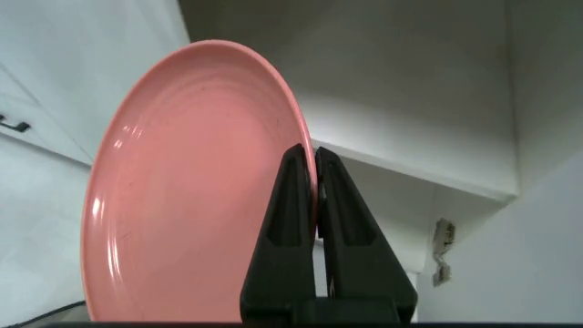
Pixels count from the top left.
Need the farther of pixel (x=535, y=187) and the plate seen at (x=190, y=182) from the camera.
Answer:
pixel (x=535, y=187)
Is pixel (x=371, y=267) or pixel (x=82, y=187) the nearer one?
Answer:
pixel (x=371, y=267)
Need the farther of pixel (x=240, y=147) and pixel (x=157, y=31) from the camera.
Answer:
pixel (x=157, y=31)
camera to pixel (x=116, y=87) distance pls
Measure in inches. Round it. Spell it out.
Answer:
fourteen inches
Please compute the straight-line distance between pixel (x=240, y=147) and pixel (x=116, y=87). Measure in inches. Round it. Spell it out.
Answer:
twelve inches
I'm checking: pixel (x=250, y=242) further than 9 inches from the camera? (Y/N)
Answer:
N
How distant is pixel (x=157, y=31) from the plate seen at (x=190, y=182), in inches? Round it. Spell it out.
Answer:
seven inches
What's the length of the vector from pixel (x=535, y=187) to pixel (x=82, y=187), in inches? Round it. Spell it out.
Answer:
thirty-eight inches
